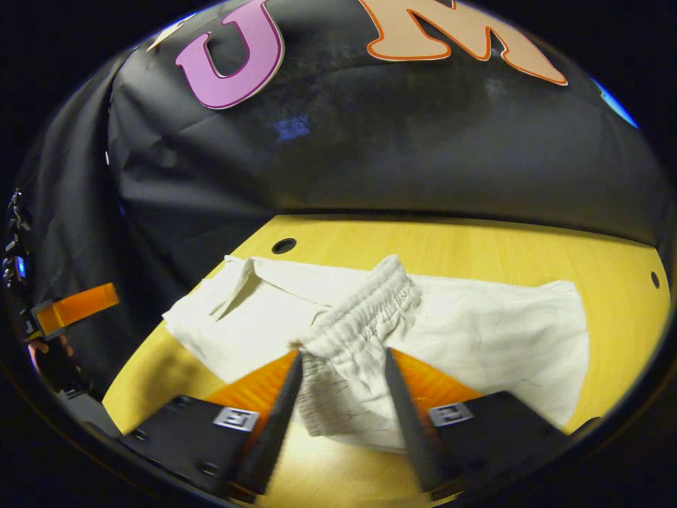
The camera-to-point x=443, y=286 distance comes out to 24.5 cm.
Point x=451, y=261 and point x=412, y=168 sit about 16.6 cm from each other.
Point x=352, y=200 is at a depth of 38.4 cm.
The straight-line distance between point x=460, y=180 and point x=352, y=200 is 18.5 cm.
